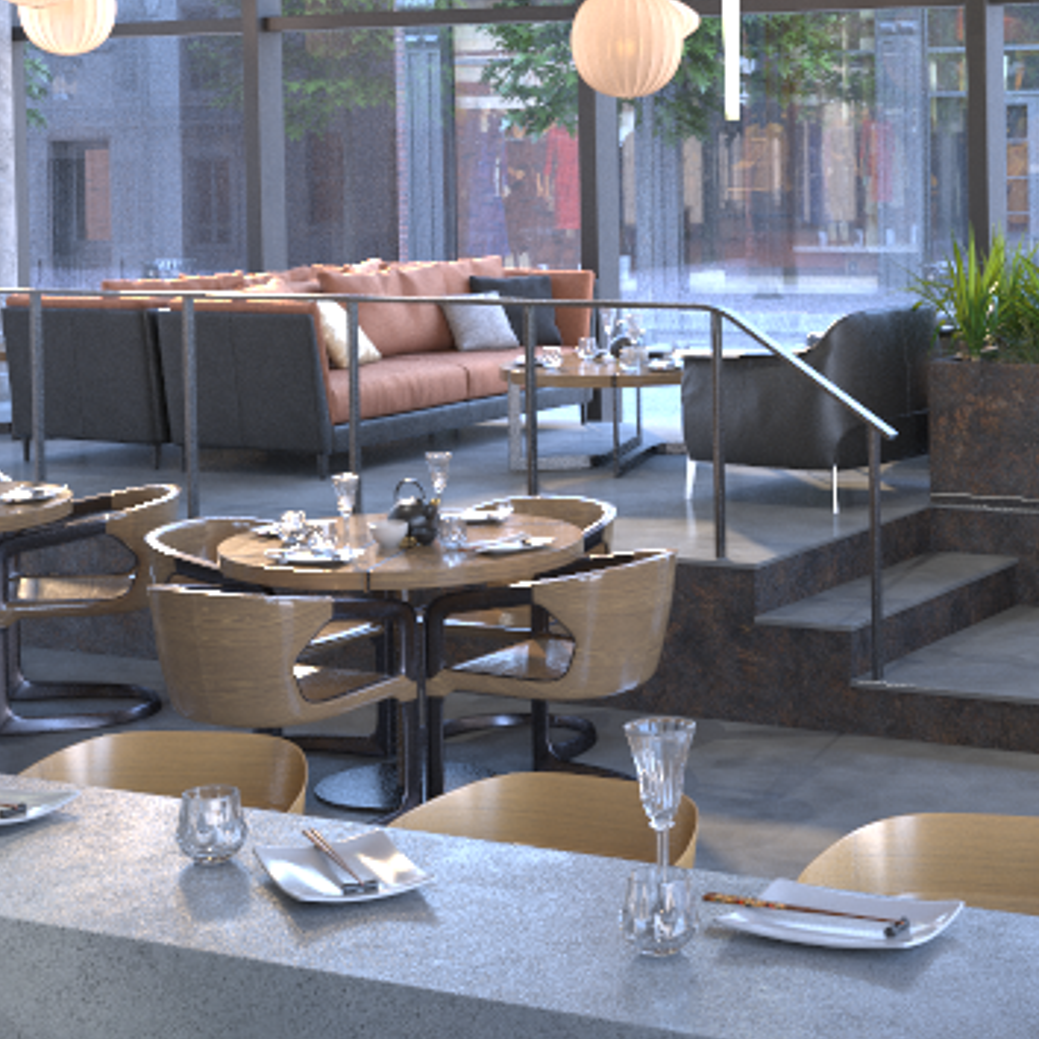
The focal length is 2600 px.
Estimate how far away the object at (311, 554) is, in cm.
755.8
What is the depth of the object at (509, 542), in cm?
767.3
